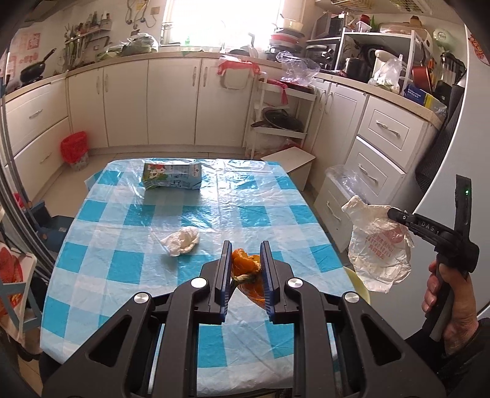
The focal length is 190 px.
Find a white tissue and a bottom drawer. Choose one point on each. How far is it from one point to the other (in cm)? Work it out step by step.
White tissue: pixel (179, 242), depth ≈ 26.7 cm
Bottom drawer: pixel (330, 199), depth ≈ 84.0 cm
Offset across the image ≈ 51.9 cm
Depth offset = 84.0 - 26.7 = 57.3 cm
Total distance = √(offset across the image² + depth offset²) = √(51.9² + 57.3²) = 77.3 cm
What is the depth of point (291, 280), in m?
0.08
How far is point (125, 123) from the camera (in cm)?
113.1
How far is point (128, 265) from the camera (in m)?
0.23
